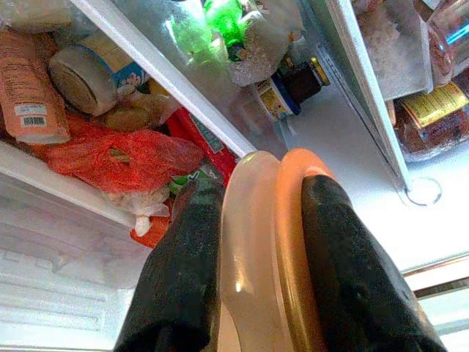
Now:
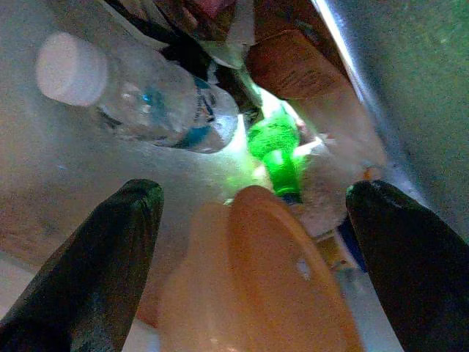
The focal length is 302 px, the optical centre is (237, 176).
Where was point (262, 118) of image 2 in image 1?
out of view
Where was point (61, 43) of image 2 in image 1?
out of view
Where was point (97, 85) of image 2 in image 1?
out of view
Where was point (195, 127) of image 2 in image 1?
out of view
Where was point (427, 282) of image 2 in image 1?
on the gripper
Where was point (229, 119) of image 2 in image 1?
out of view
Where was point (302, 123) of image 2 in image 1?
out of view
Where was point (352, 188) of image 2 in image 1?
on the gripper
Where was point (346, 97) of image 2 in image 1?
out of view
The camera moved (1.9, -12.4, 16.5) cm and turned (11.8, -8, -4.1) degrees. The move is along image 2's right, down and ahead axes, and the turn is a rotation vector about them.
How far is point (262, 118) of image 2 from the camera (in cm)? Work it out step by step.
Match in image 1: out of view, so can't triangulate
Depth ≈ 37.3 cm
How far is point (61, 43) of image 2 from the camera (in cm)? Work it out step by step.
Match in image 1: out of view, so can't triangulate
Depth ≈ 12.8 cm
